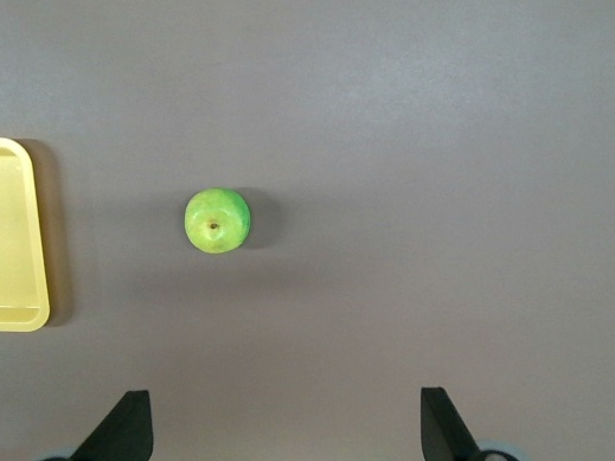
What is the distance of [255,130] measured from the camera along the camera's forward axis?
0.592 meters

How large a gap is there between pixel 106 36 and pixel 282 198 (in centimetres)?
30.1

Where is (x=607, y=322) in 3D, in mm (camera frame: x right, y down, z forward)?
(412, 127, 616)

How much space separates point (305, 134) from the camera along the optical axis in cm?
58.9

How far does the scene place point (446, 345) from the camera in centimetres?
63.7

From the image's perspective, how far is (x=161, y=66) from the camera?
0.582 meters

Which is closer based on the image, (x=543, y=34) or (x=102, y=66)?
(x=543, y=34)

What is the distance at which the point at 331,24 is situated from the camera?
0.558 m

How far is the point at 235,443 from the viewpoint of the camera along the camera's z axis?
0.691m

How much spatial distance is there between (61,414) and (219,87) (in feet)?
1.786

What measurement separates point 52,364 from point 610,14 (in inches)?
34.73

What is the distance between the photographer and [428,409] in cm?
14.1

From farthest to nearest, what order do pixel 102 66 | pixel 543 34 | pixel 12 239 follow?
pixel 12 239
pixel 102 66
pixel 543 34

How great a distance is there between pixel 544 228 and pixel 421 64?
26.7 centimetres

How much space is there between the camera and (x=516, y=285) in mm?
613

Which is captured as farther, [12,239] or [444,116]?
[12,239]

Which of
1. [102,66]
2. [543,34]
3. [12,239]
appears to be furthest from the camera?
[12,239]

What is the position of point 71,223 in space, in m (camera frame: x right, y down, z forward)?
(-0.324, -0.010, 0.634)

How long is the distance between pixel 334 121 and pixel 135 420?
49.4 cm

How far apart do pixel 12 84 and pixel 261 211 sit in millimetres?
362

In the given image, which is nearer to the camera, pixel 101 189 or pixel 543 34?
pixel 543 34

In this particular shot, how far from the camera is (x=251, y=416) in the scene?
26.76 inches

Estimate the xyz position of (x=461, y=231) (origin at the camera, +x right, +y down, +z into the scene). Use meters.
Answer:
(0.204, 0.002, 0.602)
